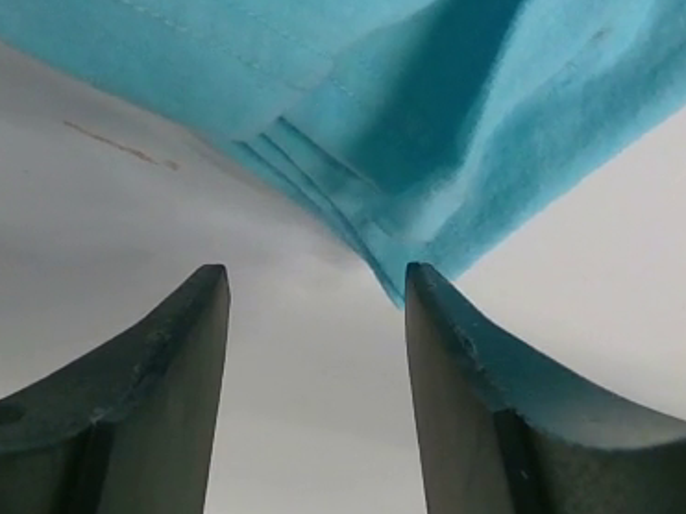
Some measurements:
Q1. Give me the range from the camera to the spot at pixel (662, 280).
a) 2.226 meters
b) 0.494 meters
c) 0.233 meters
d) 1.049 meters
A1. c)

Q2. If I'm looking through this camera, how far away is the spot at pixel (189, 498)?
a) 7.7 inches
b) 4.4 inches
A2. b)

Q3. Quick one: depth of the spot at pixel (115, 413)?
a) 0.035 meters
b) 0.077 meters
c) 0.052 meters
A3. b)

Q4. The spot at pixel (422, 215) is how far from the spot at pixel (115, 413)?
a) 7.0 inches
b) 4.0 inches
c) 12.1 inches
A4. b)

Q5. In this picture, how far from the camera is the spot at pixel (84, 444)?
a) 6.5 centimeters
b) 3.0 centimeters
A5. a)

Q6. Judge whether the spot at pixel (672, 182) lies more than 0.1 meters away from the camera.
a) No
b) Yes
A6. b)

